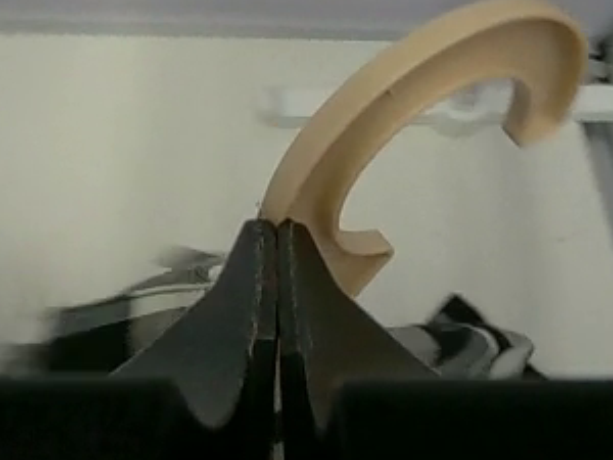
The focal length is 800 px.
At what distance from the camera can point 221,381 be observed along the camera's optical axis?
7.8 centimetres

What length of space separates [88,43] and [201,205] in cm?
20.6

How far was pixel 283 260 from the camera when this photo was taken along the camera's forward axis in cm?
12.0

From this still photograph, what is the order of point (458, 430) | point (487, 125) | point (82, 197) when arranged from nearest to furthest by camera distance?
point (458, 430), point (82, 197), point (487, 125)

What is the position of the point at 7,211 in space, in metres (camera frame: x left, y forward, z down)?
(0.248, 0.658, -0.016)

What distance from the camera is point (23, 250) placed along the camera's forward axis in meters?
0.644

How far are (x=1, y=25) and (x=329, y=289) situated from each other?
2.400ft

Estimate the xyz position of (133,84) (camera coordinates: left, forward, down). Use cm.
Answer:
(16.1, 73.0, -13.5)

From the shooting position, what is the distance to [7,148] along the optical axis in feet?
2.244

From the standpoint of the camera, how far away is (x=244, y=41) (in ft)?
2.521

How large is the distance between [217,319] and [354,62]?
0.699m

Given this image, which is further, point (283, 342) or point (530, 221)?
point (530, 221)

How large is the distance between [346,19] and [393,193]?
0.648 ft

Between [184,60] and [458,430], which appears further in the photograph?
[184,60]

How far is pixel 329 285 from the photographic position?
10.9 cm

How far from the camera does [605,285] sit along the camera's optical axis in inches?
27.28

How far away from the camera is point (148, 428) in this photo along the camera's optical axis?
36mm
